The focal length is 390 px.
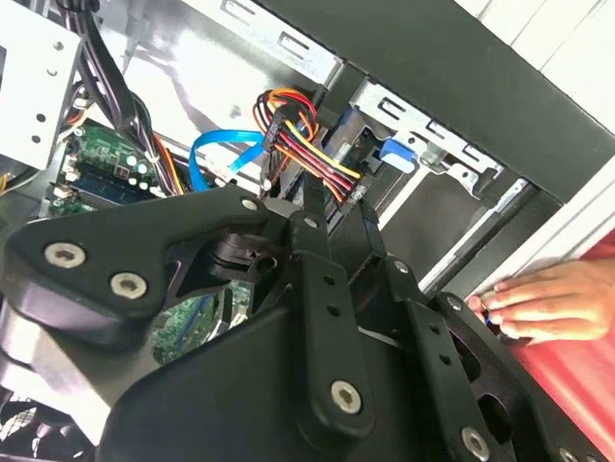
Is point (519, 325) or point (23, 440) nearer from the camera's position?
point (23, 440)

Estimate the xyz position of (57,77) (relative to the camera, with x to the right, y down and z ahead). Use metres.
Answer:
(-0.095, -0.059, 0.144)

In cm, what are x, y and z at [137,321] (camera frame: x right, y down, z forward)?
(-2.9, 1.6, 6.6)

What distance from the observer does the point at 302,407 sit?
63mm

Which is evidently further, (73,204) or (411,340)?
(73,204)

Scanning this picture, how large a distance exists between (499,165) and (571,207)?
0.31 m

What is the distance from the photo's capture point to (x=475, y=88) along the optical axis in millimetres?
152

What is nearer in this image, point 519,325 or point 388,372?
point 388,372

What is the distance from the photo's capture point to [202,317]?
38.0cm

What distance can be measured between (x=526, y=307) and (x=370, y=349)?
41.6 centimetres

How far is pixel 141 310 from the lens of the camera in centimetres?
6.6

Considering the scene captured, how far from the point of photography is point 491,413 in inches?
3.90

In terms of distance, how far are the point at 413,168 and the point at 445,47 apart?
0.181 ft

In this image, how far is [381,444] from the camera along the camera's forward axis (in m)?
0.07

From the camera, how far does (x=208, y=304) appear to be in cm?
38.3

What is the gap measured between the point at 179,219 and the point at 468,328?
0.286 ft

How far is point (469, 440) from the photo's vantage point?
6.8cm
